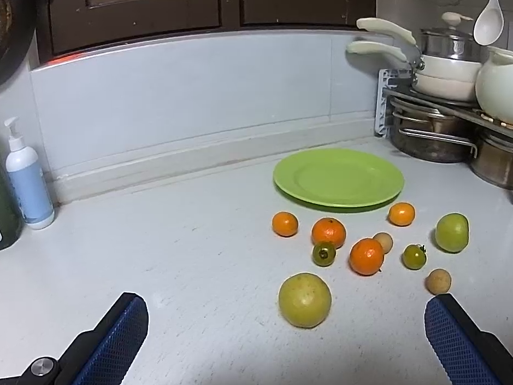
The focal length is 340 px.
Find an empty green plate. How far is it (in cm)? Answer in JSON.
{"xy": [338, 179], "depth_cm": 58.1}
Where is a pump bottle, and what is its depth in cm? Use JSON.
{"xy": [29, 179], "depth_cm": 41.0}
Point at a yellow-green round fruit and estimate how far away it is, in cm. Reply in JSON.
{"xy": [305, 299], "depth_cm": 29.1}
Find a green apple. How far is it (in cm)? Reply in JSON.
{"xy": [452, 232], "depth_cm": 38.2}
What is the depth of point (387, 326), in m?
0.304
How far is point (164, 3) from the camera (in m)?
0.530
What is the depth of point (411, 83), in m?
0.720
